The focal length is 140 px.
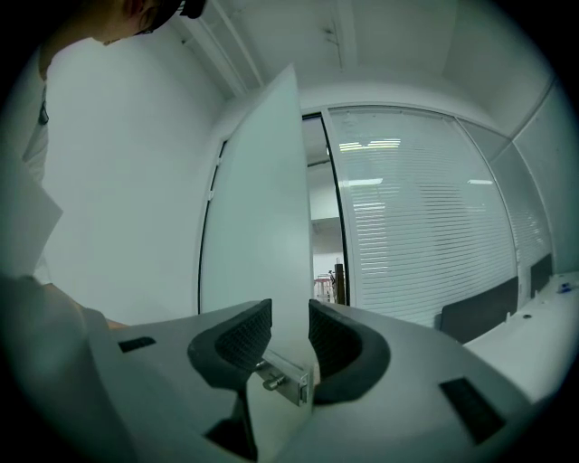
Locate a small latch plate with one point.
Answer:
(284, 381)

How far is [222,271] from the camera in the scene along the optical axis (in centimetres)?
76.6

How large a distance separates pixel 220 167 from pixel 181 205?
0.452 m

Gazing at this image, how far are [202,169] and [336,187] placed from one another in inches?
45.38

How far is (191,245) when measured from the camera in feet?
2.819

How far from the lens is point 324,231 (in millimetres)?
656

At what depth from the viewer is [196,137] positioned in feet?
3.514

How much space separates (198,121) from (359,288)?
1.985 m

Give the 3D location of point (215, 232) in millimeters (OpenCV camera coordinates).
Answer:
(-487, 1, 851)

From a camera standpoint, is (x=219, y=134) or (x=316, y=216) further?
(x=219, y=134)

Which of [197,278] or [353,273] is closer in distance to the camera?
[353,273]

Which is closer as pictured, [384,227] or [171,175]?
[384,227]

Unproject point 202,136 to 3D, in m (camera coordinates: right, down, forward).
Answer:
(-0.926, -1.037, 1.139)

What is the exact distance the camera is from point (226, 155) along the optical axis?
104.2 centimetres

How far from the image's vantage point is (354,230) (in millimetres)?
582

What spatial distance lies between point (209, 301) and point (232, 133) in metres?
1.412

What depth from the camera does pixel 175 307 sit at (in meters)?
0.718

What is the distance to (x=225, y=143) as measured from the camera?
1113 millimetres
